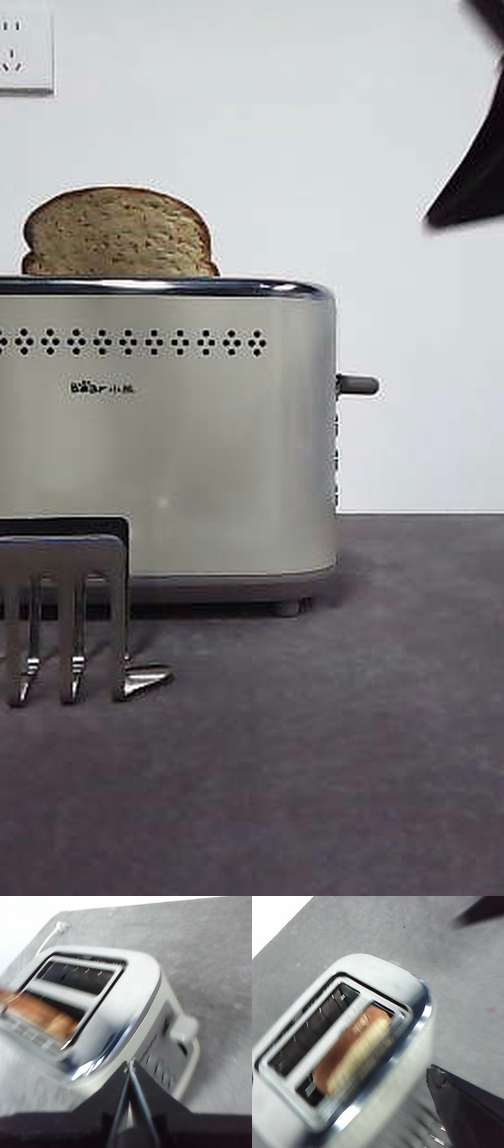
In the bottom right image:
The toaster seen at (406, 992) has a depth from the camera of 31 cm.
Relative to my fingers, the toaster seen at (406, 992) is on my right.
